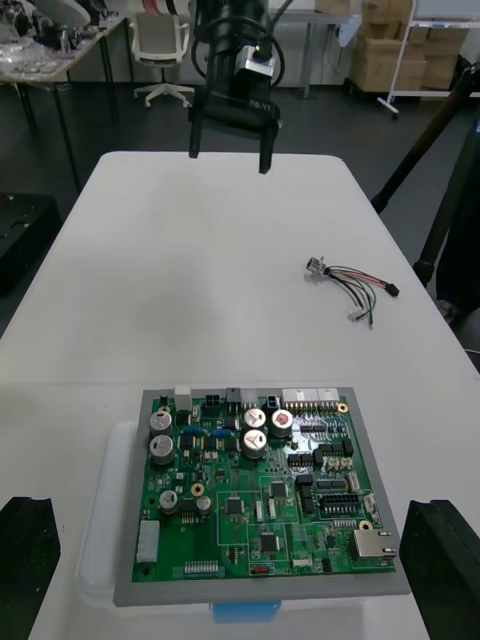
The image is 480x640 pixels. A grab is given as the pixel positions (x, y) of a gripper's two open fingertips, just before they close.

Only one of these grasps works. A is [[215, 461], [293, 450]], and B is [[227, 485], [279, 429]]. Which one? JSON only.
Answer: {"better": "A", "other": "blocked"}

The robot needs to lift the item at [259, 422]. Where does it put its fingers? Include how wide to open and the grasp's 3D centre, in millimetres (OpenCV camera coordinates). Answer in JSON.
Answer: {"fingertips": [[241, 407], [259, 471]], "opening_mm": 58, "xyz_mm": [13, 95, 319]}

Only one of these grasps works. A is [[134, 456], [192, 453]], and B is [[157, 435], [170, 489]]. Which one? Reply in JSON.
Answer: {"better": "A", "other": "blocked"}

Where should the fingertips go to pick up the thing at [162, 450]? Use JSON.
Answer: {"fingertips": [[137, 460], [187, 448]]}

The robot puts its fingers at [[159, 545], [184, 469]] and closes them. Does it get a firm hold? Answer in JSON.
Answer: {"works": true}

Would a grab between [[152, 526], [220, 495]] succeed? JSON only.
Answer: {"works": false, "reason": "blocked"}

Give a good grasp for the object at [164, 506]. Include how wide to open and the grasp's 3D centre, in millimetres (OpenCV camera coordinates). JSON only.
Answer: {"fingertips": [[154, 501], [219, 513]], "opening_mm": 47, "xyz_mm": [-34, 133, 278]}

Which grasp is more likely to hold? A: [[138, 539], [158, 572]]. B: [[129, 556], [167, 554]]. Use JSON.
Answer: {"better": "B", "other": "finger_hits_object"}

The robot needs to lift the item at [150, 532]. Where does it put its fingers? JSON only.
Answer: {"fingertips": [[123, 543], [175, 542]]}

